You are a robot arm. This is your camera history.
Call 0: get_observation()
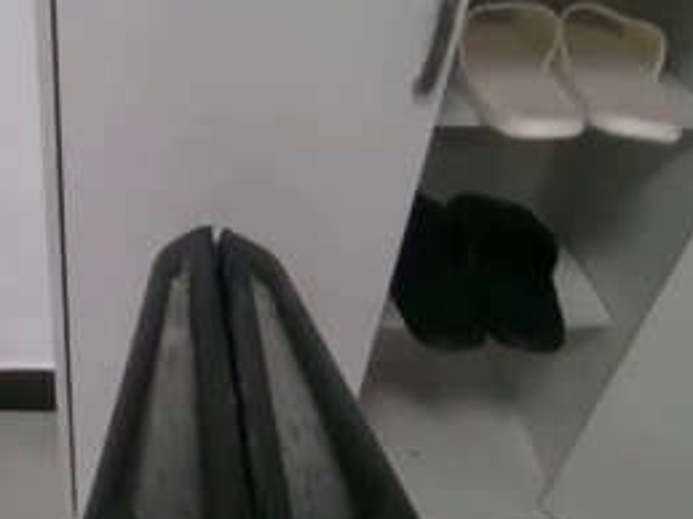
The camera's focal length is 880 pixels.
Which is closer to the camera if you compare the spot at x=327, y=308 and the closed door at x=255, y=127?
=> Going with the closed door at x=255, y=127.
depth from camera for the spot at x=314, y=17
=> Roughly 500 millimetres.
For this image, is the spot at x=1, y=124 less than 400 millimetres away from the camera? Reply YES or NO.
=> NO.
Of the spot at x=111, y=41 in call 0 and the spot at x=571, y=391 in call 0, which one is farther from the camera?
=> The spot at x=571, y=391 in call 0 sits farther back.
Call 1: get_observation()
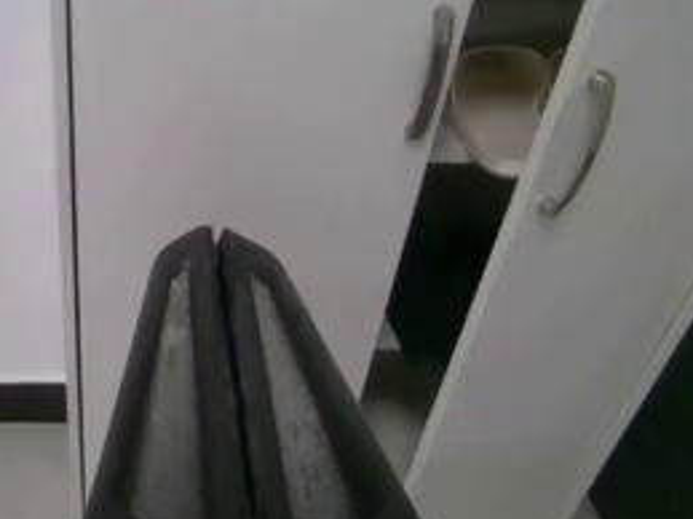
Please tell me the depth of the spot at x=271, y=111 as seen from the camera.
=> I'd estimate 548 millimetres.
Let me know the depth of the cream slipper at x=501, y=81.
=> It's 737 millimetres away.
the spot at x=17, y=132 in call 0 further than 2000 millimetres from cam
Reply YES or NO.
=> NO.
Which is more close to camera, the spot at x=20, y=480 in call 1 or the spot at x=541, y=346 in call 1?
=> That would be the spot at x=541, y=346 in call 1.
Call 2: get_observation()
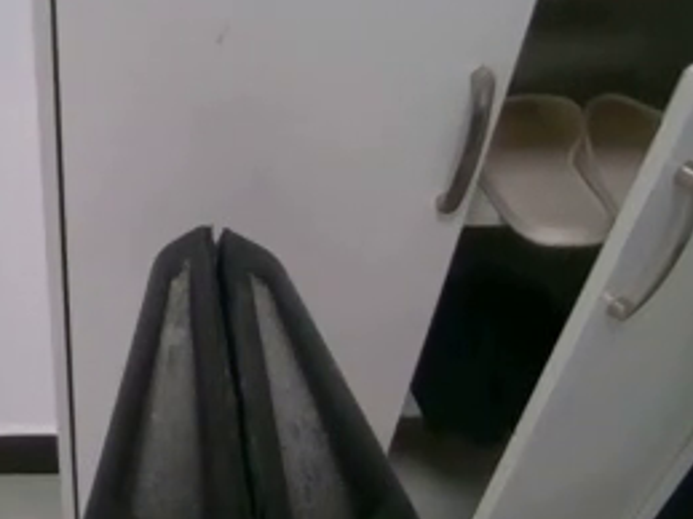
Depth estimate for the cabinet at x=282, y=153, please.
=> Roughly 470 millimetres from the viewpoint.
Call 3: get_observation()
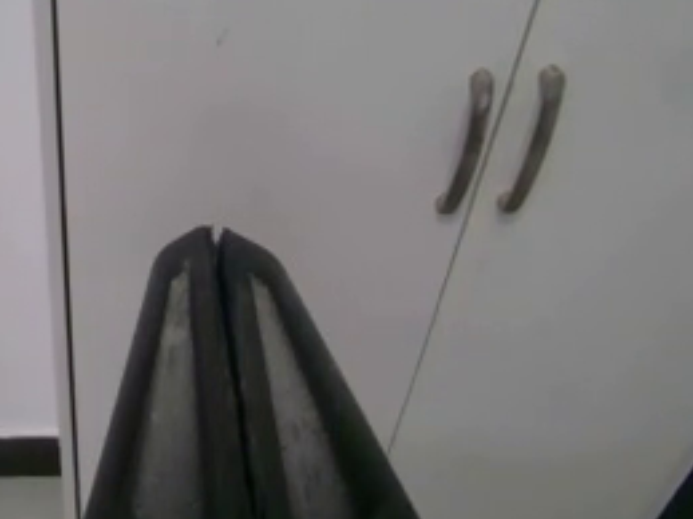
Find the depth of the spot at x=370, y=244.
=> The spot at x=370, y=244 sits about 530 millimetres away.
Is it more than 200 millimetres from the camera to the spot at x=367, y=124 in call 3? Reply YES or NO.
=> YES.
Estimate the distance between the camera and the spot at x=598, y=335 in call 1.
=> Close to 707 millimetres.
